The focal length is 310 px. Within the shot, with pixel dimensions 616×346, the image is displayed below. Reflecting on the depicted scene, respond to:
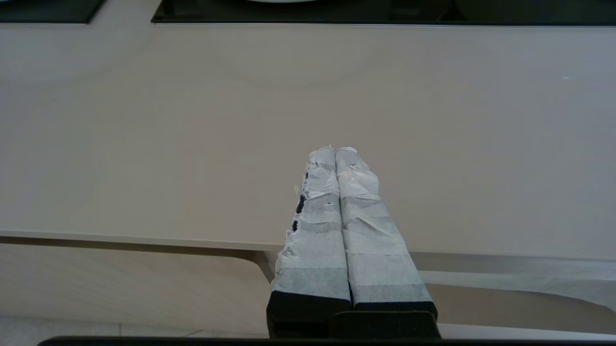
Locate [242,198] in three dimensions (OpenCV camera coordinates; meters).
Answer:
(-0.055, 0.018, 0.263)

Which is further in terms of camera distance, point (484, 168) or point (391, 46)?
point (391, 46)

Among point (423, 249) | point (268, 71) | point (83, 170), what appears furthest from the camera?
point (268, 71)

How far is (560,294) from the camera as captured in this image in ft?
0.802

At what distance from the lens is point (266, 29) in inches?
15.47

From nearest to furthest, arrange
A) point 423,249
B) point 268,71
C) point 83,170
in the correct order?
point 423,249 → point 83,170 → point 268,71

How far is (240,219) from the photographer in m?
0.251

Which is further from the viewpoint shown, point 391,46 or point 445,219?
point 391,46

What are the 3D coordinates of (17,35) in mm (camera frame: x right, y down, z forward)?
(-377, -183, 403)

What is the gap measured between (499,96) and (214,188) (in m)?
0.299

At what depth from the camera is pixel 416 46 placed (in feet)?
1.212

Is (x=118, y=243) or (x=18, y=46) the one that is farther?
(x=18, y=46)

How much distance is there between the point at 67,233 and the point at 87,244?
0.87 inches

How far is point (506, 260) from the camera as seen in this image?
0.230 meters

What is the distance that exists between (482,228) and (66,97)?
1.425 ft

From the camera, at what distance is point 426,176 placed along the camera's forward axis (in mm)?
274

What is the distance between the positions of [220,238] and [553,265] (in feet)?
0.815

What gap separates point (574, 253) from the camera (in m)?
0.228

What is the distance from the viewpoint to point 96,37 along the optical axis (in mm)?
395

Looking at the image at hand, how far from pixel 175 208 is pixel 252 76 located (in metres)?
0.173

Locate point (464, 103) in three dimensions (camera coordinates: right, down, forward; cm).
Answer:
(16.0, -7.6, 32.0)

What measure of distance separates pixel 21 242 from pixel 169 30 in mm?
285

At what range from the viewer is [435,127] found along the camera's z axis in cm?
30.4
